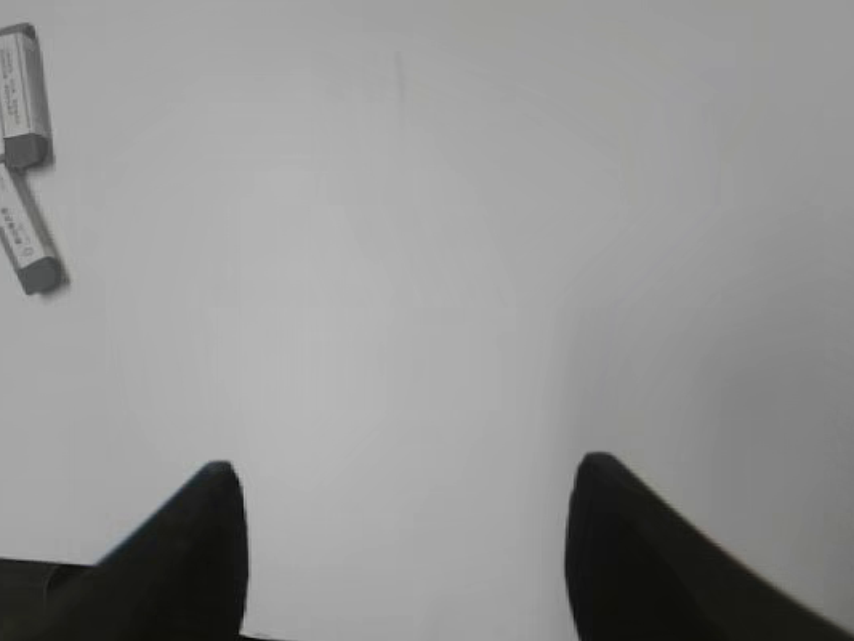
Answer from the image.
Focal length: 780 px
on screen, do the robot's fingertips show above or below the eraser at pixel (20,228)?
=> In the camera image, the robot's fingertips are below the eraser at pixel (20,228).
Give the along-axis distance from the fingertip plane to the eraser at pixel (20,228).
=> Roughly 22.5 cm.
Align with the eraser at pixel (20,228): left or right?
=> The eraser at pixel (20,228)? left.
